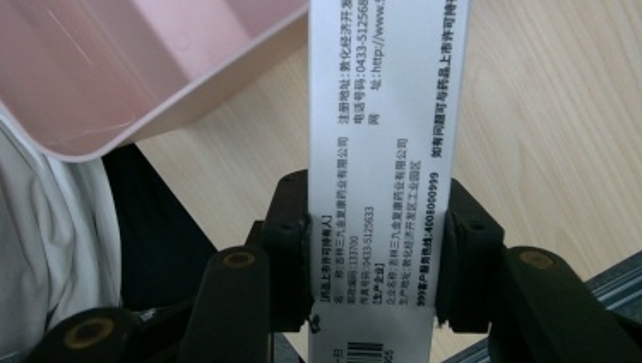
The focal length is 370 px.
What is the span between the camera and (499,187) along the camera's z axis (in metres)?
0.302

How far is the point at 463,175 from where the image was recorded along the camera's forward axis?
0.986ft

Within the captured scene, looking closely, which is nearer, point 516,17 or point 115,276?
point 516,17

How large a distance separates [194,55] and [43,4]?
3.64 inches

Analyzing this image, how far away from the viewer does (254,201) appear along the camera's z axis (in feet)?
1.005

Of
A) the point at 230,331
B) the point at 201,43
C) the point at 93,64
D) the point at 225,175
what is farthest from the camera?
the point at 225,175

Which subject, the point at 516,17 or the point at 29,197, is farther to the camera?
the point at 29,197

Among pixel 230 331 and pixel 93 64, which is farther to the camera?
pixel 93 64

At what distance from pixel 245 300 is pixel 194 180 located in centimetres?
25.9

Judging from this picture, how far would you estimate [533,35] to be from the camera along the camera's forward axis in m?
0.274

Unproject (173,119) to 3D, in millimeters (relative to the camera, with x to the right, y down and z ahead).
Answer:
(-83, -35, 211)

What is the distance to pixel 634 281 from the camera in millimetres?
814

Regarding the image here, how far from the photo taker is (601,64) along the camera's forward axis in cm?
27.9

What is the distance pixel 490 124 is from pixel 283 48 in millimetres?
174

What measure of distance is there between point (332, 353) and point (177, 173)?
0.809 feet

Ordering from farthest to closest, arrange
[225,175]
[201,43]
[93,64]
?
[225,175] → [201,43] → [93,64]

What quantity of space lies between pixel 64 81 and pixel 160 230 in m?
0.210

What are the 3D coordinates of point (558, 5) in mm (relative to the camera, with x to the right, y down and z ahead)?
(178, -131, 269)

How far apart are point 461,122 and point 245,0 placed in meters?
0.188

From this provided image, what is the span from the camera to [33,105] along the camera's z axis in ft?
0.589

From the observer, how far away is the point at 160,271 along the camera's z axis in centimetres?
39.7

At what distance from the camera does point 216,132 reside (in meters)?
0.293

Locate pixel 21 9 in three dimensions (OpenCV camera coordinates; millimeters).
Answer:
(-168, -97, 211)
